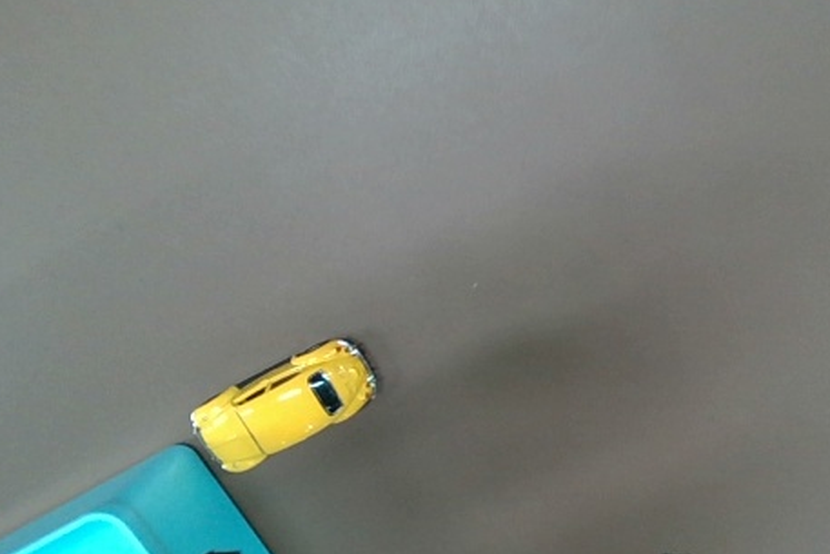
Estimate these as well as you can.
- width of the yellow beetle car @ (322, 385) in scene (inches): 1.8
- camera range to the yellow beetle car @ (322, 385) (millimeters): 396
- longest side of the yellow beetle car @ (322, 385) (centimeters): 10.4
